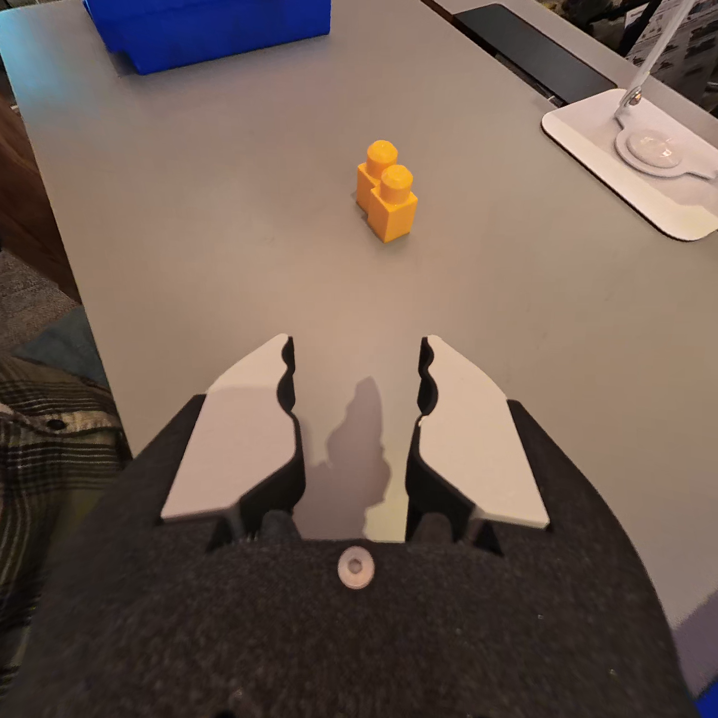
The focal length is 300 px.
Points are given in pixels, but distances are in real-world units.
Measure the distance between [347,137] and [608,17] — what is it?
276.3cm

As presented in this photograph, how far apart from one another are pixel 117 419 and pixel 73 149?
29.3 centimetres

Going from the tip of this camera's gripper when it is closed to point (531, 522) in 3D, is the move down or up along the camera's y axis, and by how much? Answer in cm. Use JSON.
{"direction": "down", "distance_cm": 4.2}

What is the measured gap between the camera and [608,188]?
0.336 metres

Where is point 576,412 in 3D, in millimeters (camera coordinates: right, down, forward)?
(172, 42, 238)

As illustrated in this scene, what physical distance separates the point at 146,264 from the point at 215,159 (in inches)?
5.79

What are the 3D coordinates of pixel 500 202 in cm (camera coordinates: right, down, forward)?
(15.1, -16.7, 32.2)

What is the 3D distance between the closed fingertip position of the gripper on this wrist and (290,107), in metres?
0.379

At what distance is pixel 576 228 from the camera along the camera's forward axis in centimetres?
31.1

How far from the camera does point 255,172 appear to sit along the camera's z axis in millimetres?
323

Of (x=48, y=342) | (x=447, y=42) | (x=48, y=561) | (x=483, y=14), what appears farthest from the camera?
(x=483, y=14)

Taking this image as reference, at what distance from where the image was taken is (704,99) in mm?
1577

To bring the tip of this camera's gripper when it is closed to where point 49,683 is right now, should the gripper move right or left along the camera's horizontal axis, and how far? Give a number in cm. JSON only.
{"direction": "left", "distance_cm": 4.1}

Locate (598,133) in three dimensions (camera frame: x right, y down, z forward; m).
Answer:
(0.290, -0.273, 0.365)

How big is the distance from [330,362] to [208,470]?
7.06 inches

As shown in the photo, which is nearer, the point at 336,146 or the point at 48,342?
the point at 336,146

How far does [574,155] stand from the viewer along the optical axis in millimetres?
349

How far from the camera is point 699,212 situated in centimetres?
32.1

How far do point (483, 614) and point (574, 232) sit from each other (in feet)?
1.230

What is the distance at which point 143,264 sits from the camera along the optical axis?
27.3 cm

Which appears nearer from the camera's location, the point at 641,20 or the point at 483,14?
the point at 483,14

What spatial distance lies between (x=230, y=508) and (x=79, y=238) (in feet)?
1.150

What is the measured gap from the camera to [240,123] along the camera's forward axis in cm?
35.1

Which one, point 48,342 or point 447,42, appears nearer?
point 48,342

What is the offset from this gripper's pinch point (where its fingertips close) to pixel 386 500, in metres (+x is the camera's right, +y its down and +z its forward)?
(0.019, 0.107, 0.065)

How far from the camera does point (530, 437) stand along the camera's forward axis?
0.078 meters

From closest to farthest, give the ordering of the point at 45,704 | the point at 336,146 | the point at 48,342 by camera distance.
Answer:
the point at 45,704, the point at 336,146, the point at 48,342
